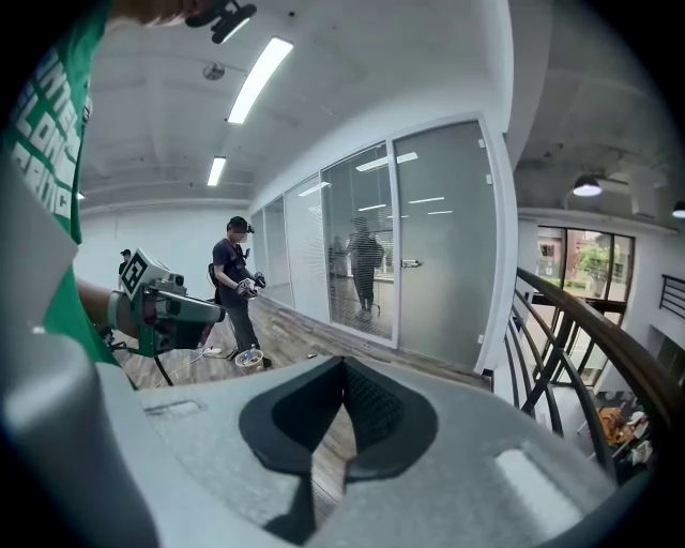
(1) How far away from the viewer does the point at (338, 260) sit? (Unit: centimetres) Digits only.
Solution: 218
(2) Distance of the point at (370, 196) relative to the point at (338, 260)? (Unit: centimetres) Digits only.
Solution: 91
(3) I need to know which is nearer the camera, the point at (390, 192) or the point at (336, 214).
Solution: point at (390, 192)
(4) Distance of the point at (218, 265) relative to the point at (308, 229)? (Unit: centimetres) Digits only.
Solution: 153
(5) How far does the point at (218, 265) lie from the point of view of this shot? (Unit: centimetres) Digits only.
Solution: 121
